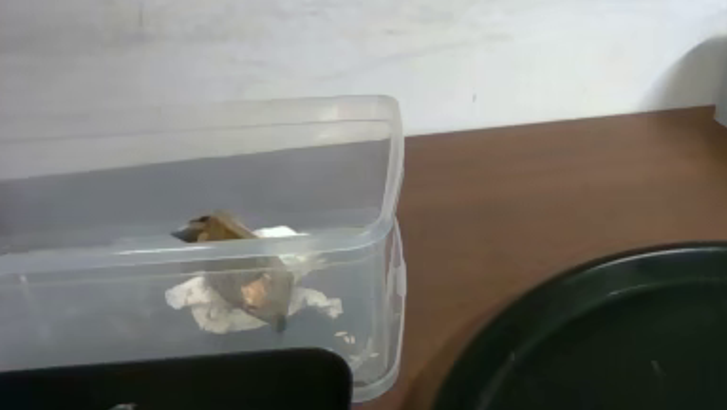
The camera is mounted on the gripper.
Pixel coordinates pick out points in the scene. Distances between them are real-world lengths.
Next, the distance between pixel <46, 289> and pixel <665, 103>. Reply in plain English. The distance is about 59.8 centimetres.
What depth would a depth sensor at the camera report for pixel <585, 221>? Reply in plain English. Close to 46.0 centimetres.
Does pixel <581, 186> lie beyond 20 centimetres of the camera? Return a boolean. true
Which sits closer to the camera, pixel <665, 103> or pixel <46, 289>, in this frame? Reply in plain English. Pixel <46, 289> is closer to the camera.
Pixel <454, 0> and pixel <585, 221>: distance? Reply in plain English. Around 25.3 centimetres.
